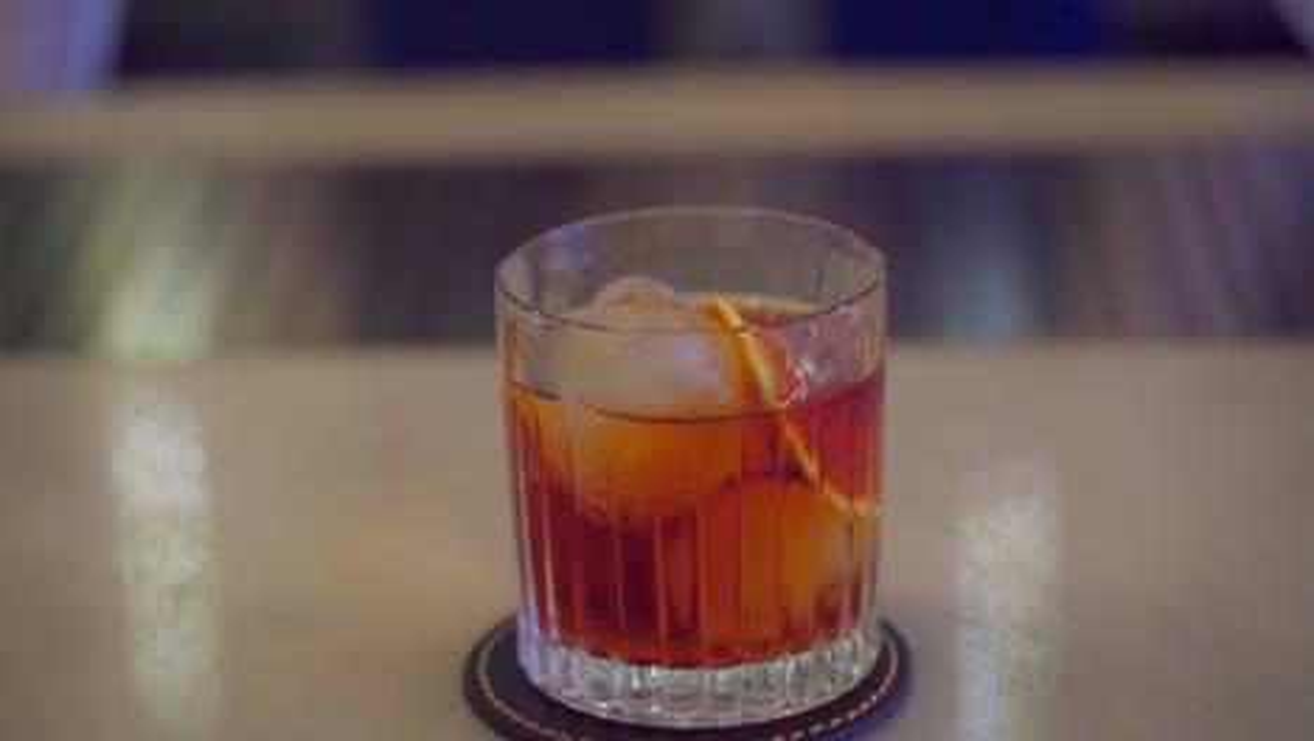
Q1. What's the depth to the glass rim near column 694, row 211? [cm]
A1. 81.0 cm

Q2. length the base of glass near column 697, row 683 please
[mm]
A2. 72 mm

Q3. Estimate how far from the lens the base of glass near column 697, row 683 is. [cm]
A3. 73.6 cm

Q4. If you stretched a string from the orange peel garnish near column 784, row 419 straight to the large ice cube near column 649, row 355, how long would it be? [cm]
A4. 3.3 cm

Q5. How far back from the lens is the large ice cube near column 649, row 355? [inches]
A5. 28.4 in

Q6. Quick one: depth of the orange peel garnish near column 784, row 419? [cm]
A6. 73.1 cm

